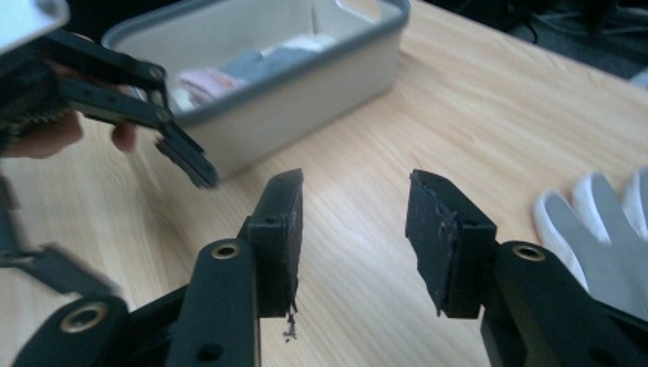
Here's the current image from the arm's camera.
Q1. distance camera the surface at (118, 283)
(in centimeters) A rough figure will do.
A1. The surface at (118, 283) sits about 25 cm away.

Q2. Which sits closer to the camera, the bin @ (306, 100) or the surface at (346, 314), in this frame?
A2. Pretty sure it's the surface at (346, 314).

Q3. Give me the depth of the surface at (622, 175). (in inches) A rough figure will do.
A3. Somewhere near 11 in.

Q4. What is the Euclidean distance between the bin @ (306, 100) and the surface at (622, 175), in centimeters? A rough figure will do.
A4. 28 cm or so.

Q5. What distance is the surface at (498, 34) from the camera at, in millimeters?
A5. The depth is 435 mm.

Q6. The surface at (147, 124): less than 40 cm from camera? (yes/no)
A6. yes

